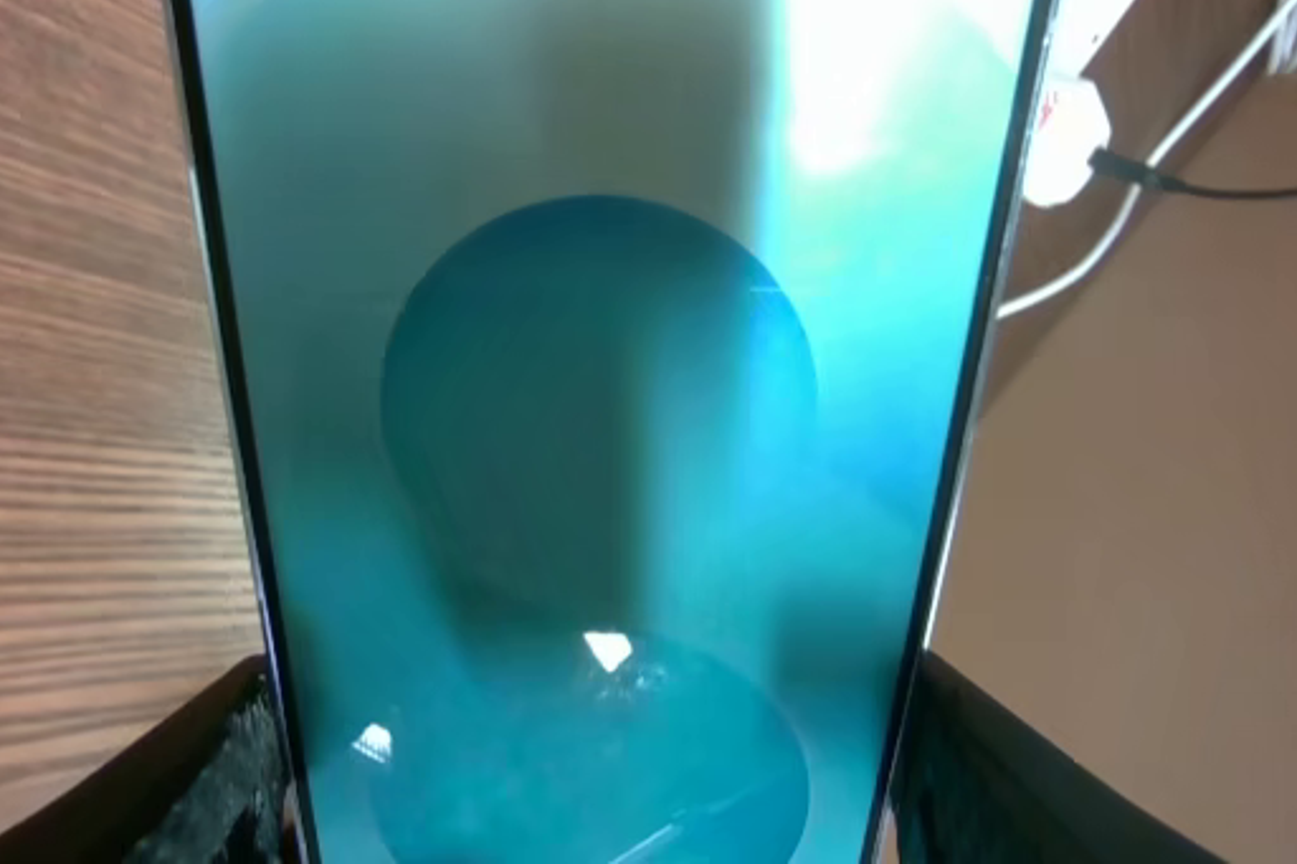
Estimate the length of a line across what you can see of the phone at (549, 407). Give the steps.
Real size: about 7.2 cm
Edges: (231, 407), (971, 407)
Size in the image = 971 - 231 = 740 px
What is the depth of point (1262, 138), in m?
0.68
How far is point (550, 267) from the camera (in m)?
0.07
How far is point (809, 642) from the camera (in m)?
0.09
